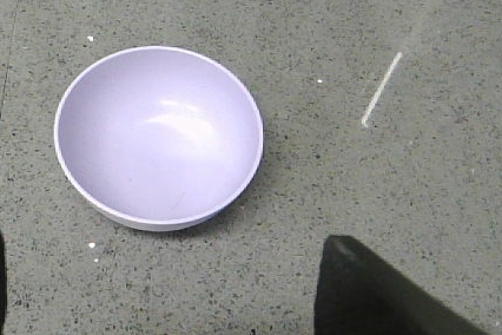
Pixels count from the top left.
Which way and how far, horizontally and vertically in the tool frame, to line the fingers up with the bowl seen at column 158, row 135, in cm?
0.3 centimetres to the left, 8.2 centimetres down
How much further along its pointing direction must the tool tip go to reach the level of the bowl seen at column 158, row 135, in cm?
28.7 centimetres
